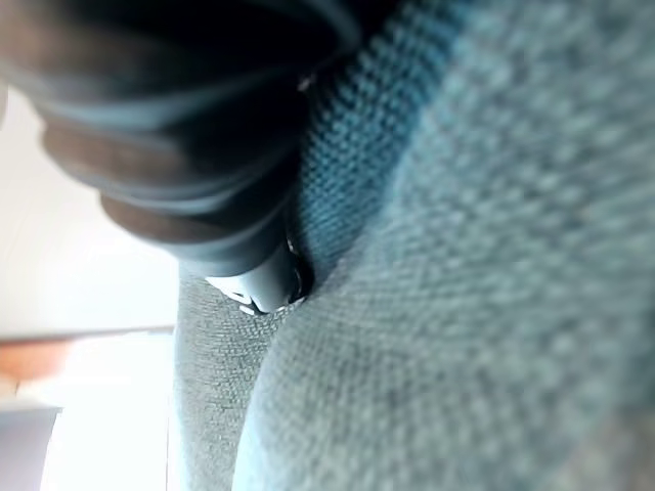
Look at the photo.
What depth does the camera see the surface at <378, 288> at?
7.5 cm
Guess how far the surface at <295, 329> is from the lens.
9.7 cm
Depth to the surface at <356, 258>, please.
8.2 cm
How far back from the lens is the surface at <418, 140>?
6.2 cm
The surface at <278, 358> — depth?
9.8 cm
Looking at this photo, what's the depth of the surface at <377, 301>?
7.5 cm
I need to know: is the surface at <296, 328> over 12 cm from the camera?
No
